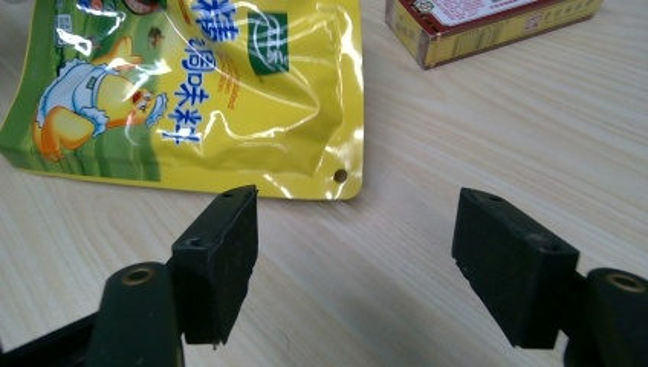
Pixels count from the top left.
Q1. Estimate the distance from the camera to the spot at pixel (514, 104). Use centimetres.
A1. Estimated at 18 centimetres.

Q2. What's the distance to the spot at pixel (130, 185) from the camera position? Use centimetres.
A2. It's about 18 centimetres away.

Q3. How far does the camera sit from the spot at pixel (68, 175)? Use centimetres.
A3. It's about 18 centimetres away.

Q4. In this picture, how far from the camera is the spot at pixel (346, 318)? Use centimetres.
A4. It's about 13 centimetres away.

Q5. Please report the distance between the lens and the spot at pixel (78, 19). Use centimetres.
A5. About 18 centimetres.

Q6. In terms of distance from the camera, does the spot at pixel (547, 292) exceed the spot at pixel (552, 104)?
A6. no

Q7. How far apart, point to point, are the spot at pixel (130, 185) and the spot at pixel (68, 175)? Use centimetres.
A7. That's roughly 4 centimetres.

